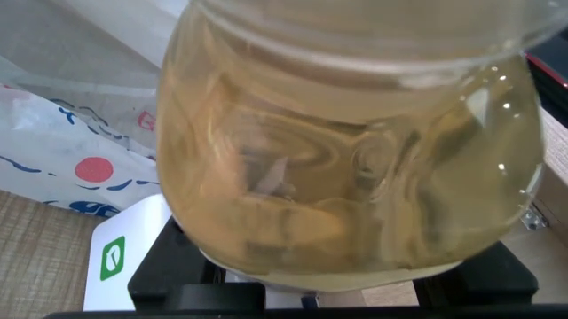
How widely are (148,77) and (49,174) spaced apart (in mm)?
175

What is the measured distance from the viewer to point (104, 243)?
0.15 m

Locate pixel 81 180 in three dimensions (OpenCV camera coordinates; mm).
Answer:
(-96, 11, 137)

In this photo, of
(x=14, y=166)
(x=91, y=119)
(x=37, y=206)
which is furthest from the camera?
(x=91, y=119)

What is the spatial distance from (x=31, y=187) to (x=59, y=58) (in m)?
0.12

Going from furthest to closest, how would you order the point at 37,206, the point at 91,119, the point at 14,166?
the point at 91,119
the point at 37,206
the point at 14,166

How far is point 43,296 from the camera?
0.14 meters

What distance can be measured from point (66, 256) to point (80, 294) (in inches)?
0.87

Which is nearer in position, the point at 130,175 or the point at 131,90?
the point at 130,175

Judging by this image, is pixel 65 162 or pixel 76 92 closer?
pixel 65 162

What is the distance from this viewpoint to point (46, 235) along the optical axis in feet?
0.50

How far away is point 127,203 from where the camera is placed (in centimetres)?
15.5

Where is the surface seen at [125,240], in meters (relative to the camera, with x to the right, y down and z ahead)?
(-0.081, 0.042, 0.147)

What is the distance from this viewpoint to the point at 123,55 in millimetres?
262

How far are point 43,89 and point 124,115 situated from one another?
5.7 centimetres

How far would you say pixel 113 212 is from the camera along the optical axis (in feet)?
0.54

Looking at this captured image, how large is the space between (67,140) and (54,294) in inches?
3.21

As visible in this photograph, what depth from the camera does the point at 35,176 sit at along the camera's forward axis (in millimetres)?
130

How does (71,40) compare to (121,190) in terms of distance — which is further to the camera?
(71,40)

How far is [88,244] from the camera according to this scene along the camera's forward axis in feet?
0.55

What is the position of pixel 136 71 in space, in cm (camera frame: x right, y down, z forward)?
(-13.8, -8.2, 27.0)

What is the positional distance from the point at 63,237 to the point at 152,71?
181 mm

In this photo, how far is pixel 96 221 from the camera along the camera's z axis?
0.571 feet
